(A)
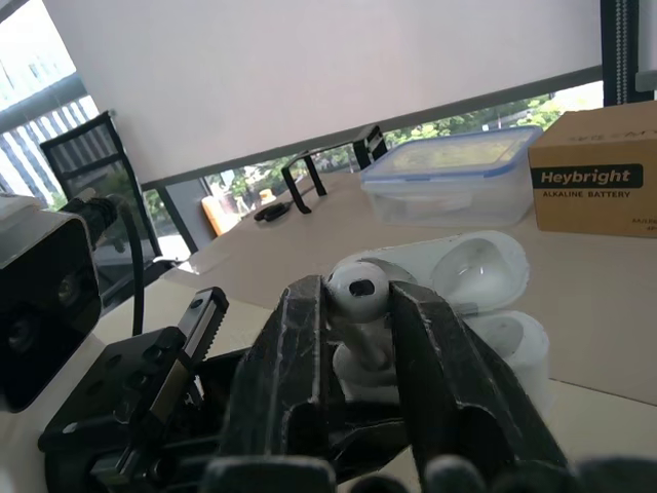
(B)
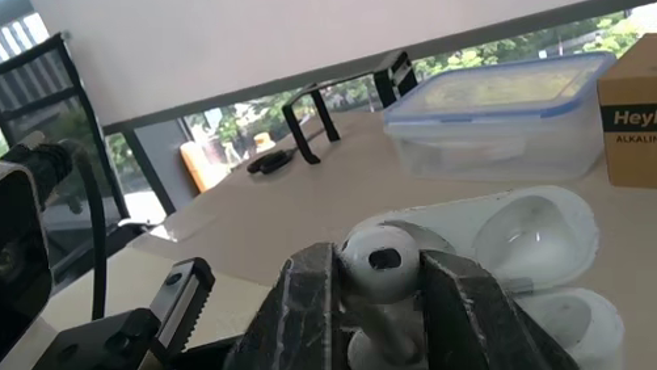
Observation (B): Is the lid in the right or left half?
right
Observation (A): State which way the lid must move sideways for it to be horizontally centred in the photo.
left
